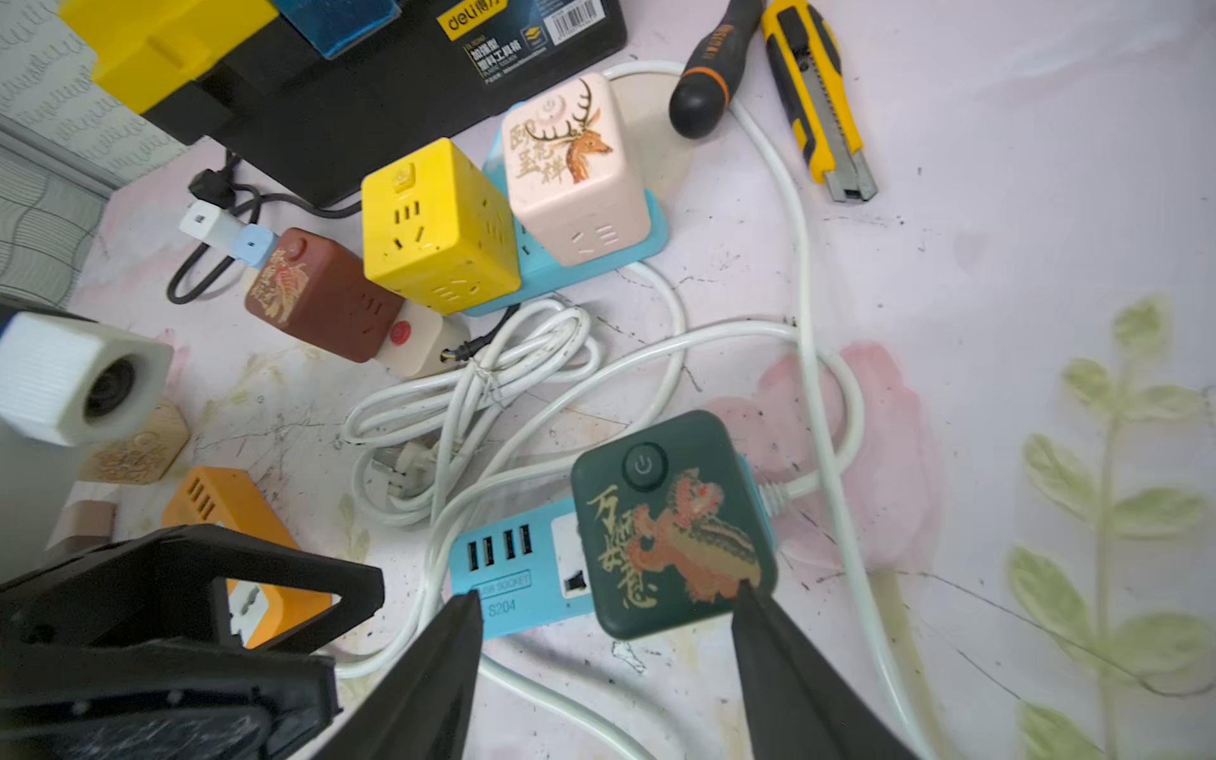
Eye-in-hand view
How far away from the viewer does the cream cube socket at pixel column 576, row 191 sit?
7.4 inches
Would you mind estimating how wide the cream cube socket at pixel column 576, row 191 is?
2.2 inches
